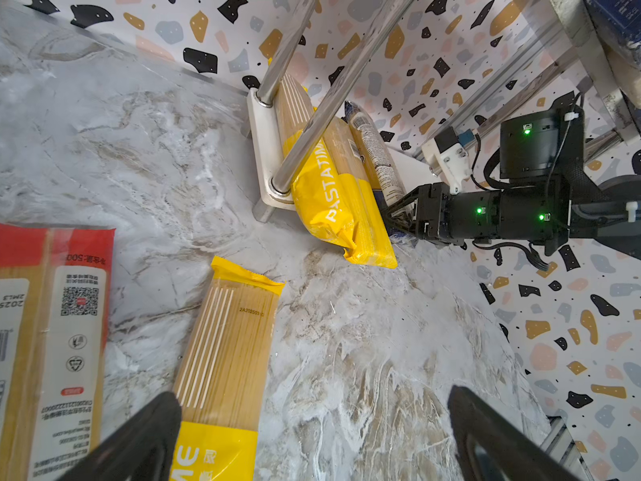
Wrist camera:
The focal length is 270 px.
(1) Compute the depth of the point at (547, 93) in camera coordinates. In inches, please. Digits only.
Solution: 26.0
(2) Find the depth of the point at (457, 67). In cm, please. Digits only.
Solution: 67.0
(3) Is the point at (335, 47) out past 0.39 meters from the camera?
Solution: yes
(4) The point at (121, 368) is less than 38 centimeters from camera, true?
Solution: yes
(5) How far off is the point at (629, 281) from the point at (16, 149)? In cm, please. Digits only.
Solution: 96.4
